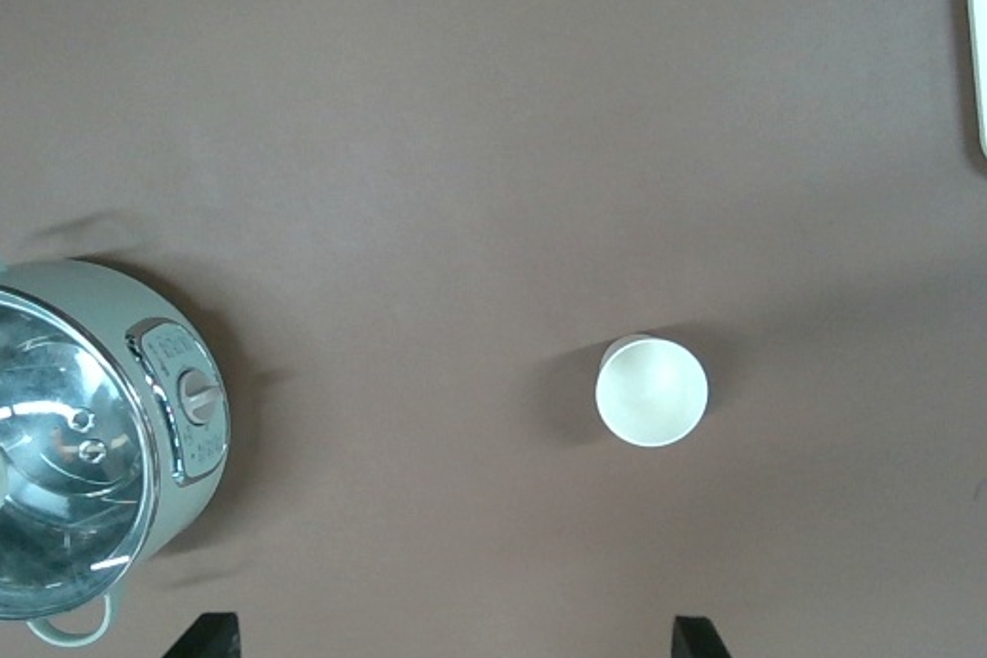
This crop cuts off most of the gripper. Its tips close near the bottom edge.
Looking at the wrist camera feed, what's the up/down separation between the cup at (x=653, y=388) and the gripper's pointing line? Report lengths in cm. Answer in JSON. Positive means up.
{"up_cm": 2.5}

Is the cup at (x=653, y=388) located on the left relative to the gripper in this image? Answer in JSON.
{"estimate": false}

What distance along the pointing axis separates the jaws from the cup at (x=653, y=388)? Report lengths in cm. Answer in JSON.
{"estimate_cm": 34.7}

